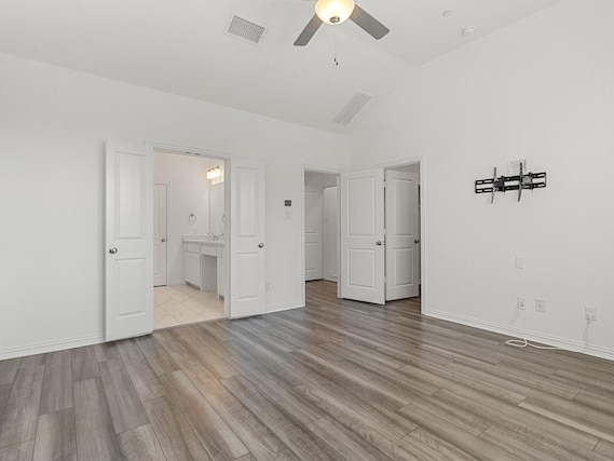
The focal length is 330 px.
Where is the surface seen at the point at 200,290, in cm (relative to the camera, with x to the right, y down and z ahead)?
(-205, 116, 622)

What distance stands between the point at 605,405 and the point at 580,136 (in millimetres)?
2421

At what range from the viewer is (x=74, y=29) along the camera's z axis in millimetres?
2996

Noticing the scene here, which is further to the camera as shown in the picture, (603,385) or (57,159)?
(57,159)

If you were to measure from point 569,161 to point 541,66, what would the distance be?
106cm

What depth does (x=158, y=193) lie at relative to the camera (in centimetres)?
685

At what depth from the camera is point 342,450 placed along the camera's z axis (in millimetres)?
1754

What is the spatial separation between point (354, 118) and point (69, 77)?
3.80 meters

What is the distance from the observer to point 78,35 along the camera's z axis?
120 inches

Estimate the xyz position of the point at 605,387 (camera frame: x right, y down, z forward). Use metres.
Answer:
(2.26, 1.18, 2.51)

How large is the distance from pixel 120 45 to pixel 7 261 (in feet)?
7.77

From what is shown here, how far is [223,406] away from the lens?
2206 mm

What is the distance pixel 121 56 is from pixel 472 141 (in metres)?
4.11

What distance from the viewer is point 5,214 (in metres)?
3.06

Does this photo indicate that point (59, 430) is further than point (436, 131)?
No

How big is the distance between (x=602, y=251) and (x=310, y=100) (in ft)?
12.4

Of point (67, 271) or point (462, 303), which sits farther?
point (462, 303)

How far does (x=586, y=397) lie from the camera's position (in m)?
2.35

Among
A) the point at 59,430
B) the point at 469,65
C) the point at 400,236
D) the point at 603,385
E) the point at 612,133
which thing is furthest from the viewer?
the point at 400,236

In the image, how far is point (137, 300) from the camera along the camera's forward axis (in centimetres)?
365

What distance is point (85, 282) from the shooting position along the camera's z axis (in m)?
3.45

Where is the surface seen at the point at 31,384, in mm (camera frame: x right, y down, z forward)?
(-2156, 1209, 2522)

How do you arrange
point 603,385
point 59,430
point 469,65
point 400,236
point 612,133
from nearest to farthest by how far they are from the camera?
point 59,430 → point 603,385 → point 612,133 → point 469,65 → point 400,236
